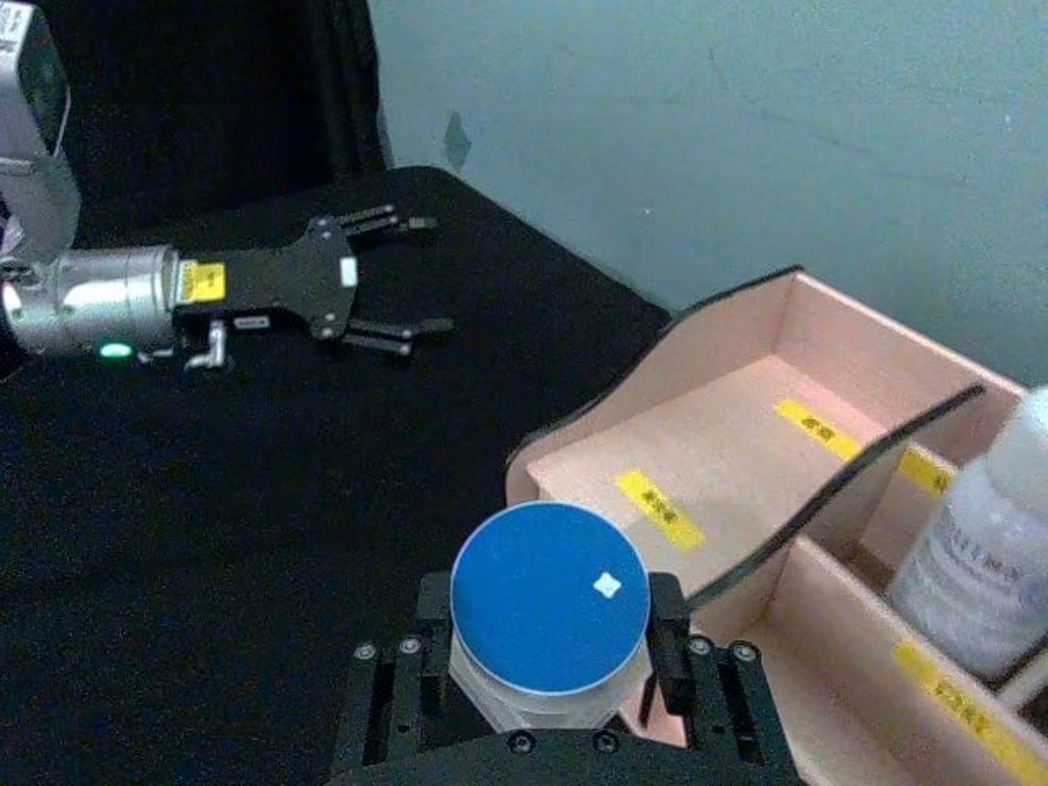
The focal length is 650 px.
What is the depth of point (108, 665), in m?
0.328
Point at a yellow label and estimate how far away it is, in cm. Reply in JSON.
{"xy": [634, 483], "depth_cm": 30.6}
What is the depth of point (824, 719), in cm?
25.8
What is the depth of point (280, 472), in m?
0.432
